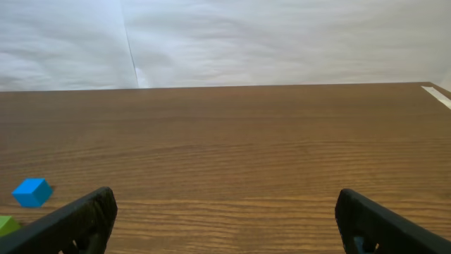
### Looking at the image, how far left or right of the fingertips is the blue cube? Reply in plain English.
The lateral offset of the blue cube from the gripper fingertips is 253 mm left.

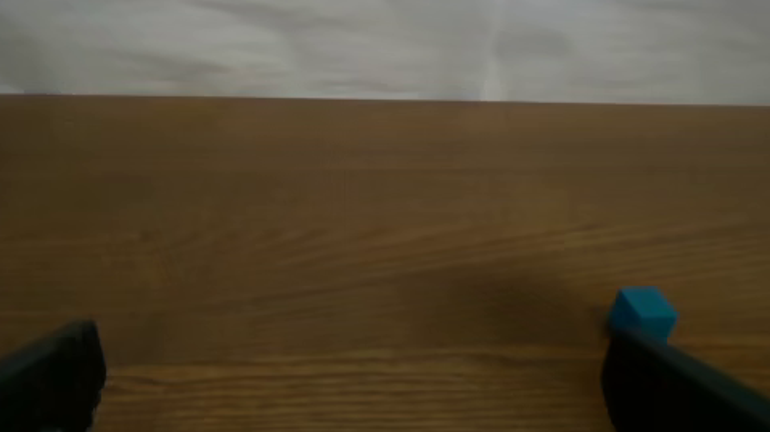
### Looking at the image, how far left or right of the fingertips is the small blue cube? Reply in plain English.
The lateral offset of the small blue cube from the gripper fingertips is 172 mm right.

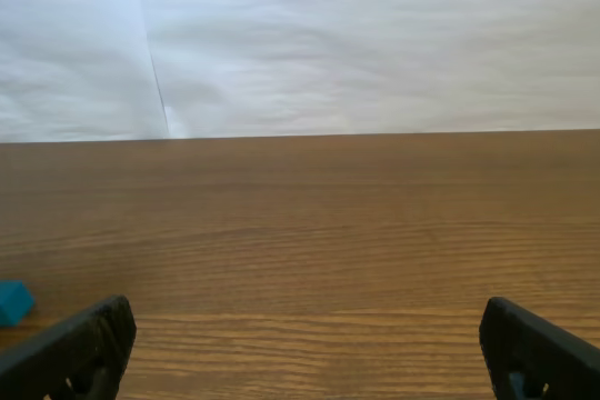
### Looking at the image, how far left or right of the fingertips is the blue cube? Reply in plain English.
The lateral offset of the blue cube from the gripper fingertips is 252 mm left.

